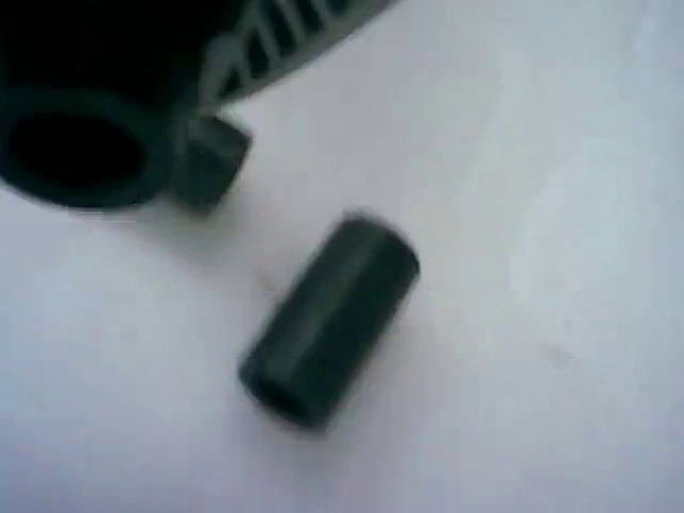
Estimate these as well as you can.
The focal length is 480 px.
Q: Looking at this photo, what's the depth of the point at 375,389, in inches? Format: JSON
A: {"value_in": 9.7}
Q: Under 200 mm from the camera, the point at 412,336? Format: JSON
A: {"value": false}
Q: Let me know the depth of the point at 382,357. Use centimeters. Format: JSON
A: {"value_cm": 24.1}
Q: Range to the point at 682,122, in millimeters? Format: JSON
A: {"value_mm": 199}
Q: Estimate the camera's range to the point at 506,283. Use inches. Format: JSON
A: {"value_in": 8.9}
